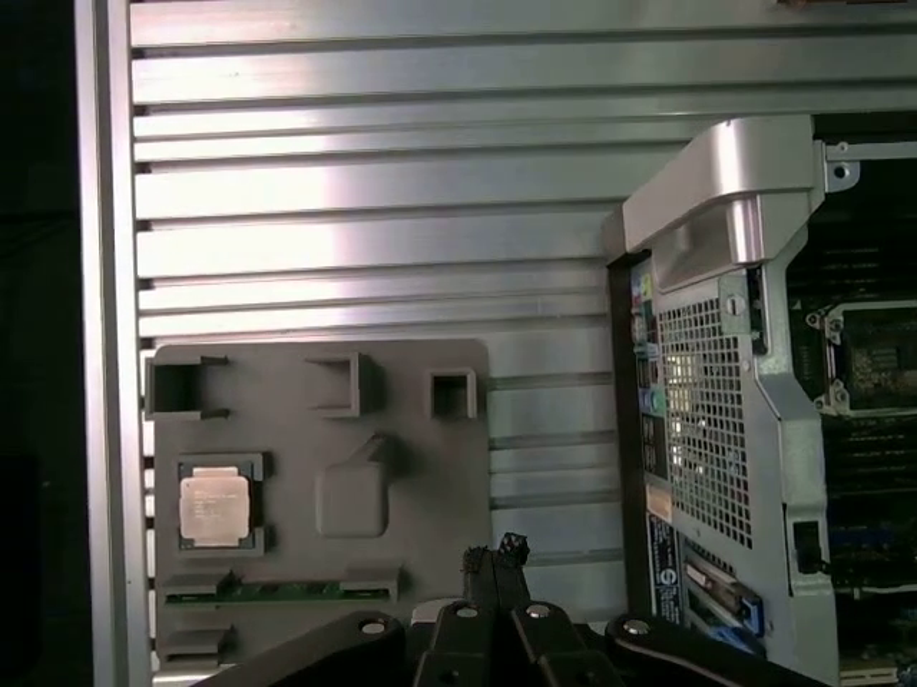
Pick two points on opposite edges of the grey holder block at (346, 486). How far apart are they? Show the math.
Actual span ≈ 2.9 cm
Opposite edges: (315, 486), (387, 486)
Apparent span = 387 − 315 = 72 px
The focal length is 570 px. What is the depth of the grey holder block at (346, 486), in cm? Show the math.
Distance from the camera = focal length × actual span / apparent span = 570 × 2.9 / 72 = 23.0 cm
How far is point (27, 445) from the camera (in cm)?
119.0
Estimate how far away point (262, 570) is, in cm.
36.8
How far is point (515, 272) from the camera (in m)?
0.39
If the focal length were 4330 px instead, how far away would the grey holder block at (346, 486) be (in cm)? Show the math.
Distance from the camera = focal length × actual span / apparent span = 4330 × 2.9 / 72 = 174.4 cm
